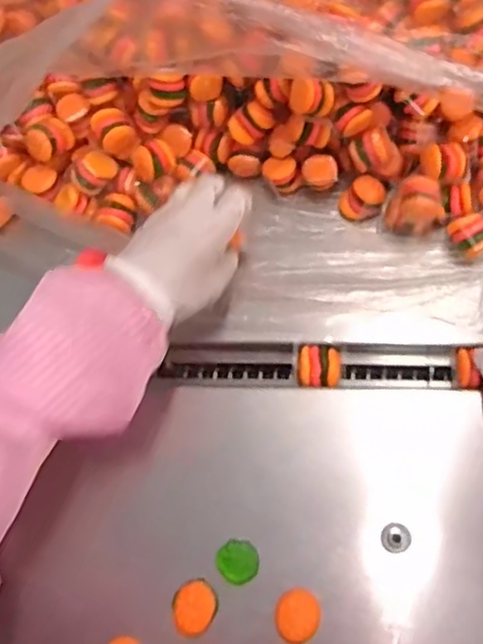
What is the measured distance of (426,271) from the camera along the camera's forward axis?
1.628ft

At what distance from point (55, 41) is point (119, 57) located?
0.341 ft

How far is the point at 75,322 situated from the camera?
411mm

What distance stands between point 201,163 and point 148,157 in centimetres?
4.7

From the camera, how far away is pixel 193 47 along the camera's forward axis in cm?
47.4

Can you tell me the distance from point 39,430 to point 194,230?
15.5 cm

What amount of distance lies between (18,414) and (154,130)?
26.2cm

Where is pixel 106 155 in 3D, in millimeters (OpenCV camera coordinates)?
(-112, -143, 531)

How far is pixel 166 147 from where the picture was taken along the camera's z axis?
1.740 feet

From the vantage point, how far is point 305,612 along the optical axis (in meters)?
0.452

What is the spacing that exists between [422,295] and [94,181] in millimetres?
284

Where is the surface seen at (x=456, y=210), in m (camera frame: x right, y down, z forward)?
(0.173, -0.091, 0.485)

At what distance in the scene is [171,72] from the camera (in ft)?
1.612

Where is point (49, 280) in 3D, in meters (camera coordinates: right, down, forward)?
(-0.119, -0.032, 0.422)

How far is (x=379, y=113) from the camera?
49.6 cm

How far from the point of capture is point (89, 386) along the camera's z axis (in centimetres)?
41.0

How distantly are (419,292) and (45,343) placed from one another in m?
0.272

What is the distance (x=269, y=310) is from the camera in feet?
1.702
